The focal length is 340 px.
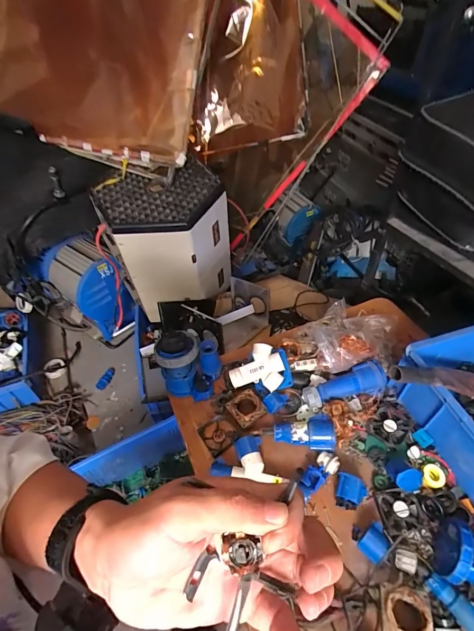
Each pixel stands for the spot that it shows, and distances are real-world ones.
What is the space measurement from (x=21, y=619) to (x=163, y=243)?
1.085m

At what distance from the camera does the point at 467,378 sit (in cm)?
78.2

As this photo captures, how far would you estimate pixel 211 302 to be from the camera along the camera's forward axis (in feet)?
4.904

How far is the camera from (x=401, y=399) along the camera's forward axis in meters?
0.877

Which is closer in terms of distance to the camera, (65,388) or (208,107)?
(208,107)

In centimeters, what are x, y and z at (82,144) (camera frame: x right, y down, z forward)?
(-59.2, -65.7, 129.6)

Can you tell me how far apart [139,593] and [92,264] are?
5.300 ft

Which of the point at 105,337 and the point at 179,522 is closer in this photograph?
the point at 179,522

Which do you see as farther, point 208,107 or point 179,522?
point 208,107

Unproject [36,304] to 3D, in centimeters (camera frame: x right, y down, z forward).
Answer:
(-103.4, -5.8, 173.1)

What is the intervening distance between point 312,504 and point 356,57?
1.567 meters

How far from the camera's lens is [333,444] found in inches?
31.11

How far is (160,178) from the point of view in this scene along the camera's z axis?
1.261 meters

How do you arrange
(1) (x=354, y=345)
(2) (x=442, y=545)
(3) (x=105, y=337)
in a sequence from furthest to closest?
(3) (x=105, y=337), (1) (x=354, y=345), (2) (x=442, y=545)

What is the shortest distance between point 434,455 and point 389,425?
112mm

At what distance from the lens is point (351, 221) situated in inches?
66.56

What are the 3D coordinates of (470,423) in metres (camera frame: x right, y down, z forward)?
(0.459, 0.212, 0.660)

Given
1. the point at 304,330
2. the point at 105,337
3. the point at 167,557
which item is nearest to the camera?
the point at 167,557

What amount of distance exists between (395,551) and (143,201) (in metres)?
1.238

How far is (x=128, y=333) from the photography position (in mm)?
1922

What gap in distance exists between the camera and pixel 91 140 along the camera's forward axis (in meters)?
1.258

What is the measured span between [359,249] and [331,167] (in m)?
0.694

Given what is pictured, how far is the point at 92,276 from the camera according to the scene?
1.645 metres
